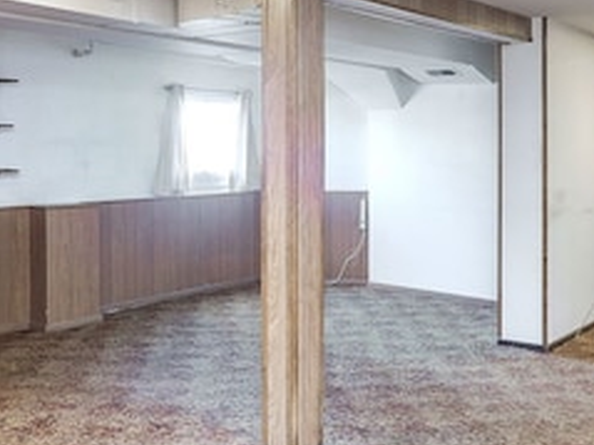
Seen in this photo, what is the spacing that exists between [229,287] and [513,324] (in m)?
3.11

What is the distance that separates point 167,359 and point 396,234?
3.28 metres

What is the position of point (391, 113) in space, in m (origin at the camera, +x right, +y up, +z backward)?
(0.90, 1.06, -7.97)

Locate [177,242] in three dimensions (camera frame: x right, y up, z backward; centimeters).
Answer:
(-110, -17, -757)

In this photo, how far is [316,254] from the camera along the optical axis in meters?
3.74

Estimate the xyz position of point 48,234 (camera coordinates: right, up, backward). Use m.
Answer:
(-1.84, -0.09, -6.10)

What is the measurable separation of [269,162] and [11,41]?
344cm

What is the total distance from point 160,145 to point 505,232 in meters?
3.25

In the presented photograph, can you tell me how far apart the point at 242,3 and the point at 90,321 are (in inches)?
117

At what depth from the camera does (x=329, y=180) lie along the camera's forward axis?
848 cm

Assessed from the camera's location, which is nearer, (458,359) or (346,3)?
(346,3)

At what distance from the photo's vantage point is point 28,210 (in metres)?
6.24

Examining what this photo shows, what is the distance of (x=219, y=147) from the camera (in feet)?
26.4

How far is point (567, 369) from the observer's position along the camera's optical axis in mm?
5269

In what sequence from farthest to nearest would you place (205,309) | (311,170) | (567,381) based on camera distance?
(205,309) → (567,381) → (311,170)

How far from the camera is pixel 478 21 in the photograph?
502 cm

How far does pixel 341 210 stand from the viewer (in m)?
8.40

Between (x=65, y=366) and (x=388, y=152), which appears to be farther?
(x=388, y=152)

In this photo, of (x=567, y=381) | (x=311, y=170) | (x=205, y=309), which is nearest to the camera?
(x=311, y=170)

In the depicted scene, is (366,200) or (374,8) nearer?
(374,8)

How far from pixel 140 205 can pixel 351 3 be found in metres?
3.57

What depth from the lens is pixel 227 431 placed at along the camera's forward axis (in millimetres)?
4061

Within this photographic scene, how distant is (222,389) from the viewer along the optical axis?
478cm
